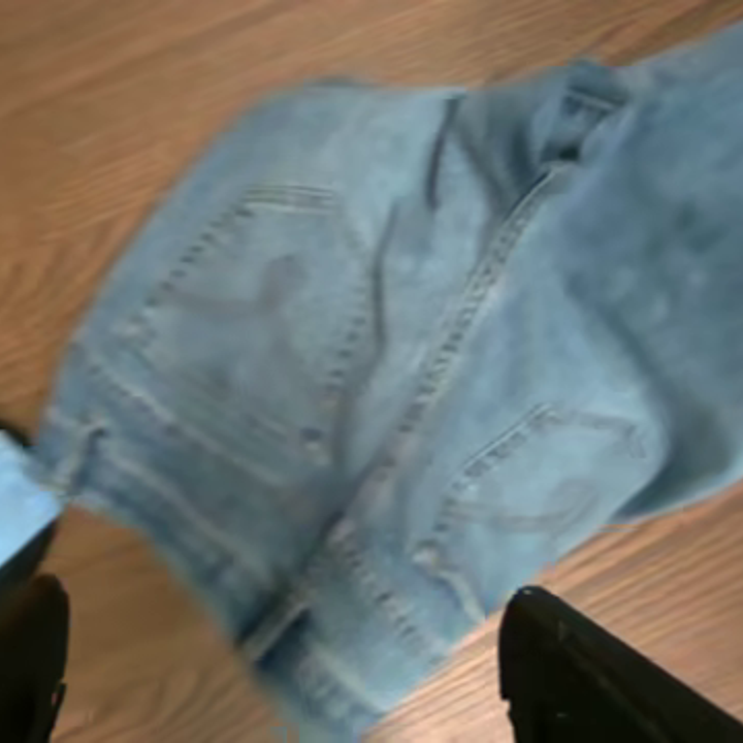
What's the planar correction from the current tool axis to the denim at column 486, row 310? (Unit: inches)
To center the denim at column 486, row 310 on the tool axis, the gripper moves 4.8 inches to the right and 3.0 inches down.

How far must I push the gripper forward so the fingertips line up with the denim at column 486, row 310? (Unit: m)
Approx. 0.320 meters.

